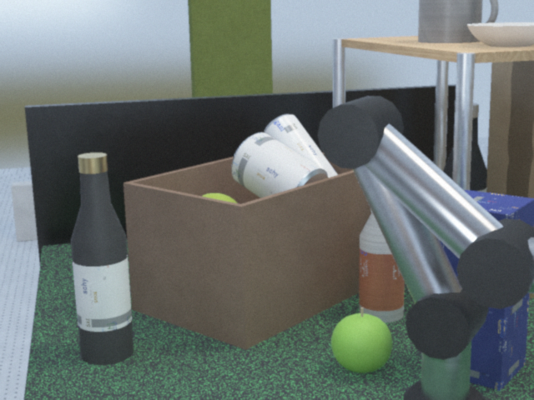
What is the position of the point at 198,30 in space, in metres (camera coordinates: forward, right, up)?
(2.561, -0.216, 0.538)

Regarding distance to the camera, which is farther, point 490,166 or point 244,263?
point 490,166

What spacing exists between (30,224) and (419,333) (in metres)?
3.156

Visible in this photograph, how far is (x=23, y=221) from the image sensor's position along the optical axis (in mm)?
3616

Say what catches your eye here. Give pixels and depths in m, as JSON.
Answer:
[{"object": "bowl", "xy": [504, 33], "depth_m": 1.011}]

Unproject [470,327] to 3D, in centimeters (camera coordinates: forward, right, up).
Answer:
(68.4, 17.2, -10.8)

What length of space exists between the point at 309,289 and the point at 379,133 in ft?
1.200

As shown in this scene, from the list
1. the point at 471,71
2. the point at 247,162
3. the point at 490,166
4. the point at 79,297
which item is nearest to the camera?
the point at 79,297

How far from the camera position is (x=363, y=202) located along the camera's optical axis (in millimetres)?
1071

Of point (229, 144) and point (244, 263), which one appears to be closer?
point (244, 263)

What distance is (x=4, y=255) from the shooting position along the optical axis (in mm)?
3446

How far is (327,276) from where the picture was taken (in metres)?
1.031

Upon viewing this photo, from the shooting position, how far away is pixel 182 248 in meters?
0.964

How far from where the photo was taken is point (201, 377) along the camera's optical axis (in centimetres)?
86.3

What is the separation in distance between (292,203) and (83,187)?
244mm

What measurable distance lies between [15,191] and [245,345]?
9.425ft

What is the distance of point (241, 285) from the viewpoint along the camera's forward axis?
2.987 ft

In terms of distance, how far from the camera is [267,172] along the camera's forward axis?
1.002 meters
